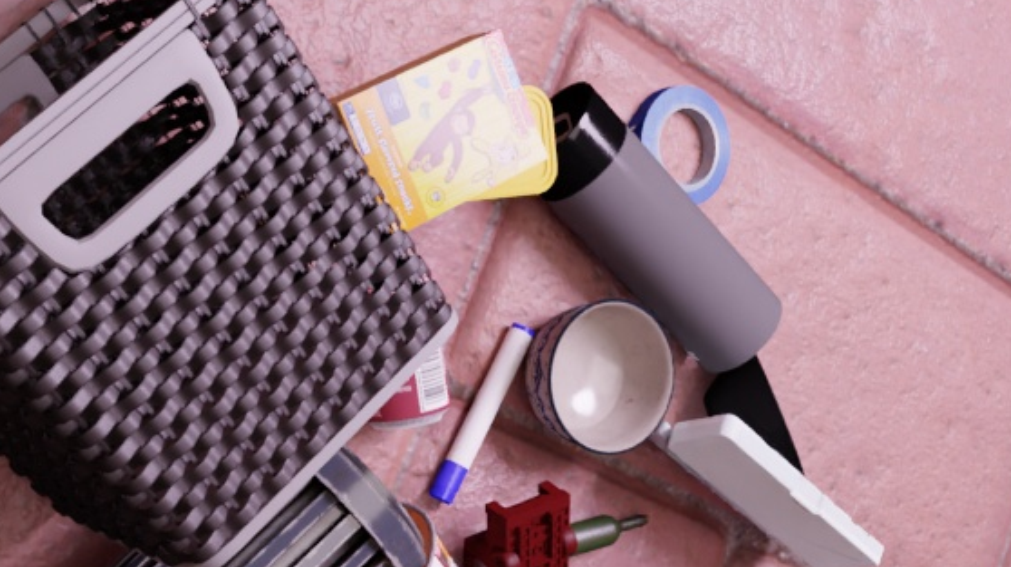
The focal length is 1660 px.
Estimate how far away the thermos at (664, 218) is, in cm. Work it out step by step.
Edges: (552, 99), (768, 341)
Physical size parallel to the image plane: about 24.6 cm
Size in pixels = sqrt((768 - 552)^2 + (341 - 99)^2) = 324 px
Distance from the camera = focal length * physical size / size in pixels = 1660 * 24.6 / 324 = 126.0 cm
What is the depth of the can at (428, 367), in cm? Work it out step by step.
Edges: (442, 297), (371, 425)
Physical size parallel to the image plane: about 10.2 cm
Size in pixels = sqrt((442 - 371)^2 + (425 - 297)^2) = 146 px
Distance from the camera = focal length * physical size / size in pixels = 1660 * 10.2 / 146 = 116.0 cm
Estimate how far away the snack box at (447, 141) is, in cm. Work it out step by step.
Edges: (371, 175), (546, 96)
Physical size parallel to the image plane: about 12.2 cm
Size in pixels = sqrt((546 - 371)^2 + (175 - 96)^2) = 192 px
Distance from the camera = focal length * physical size / size in pixels = 1660 * 12.2 / 192 = 105.5 cm
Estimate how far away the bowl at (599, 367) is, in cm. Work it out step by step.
Edges: (602, 299), (602, 455)
Physical size parallel to the image plane: about 11.7 cm
Size in pixels = 455 - 299 = 156 px
Distance from the camera = focal length * physical size / size in pixels = 1660 * 11.7 / 156 = 124.5 cm
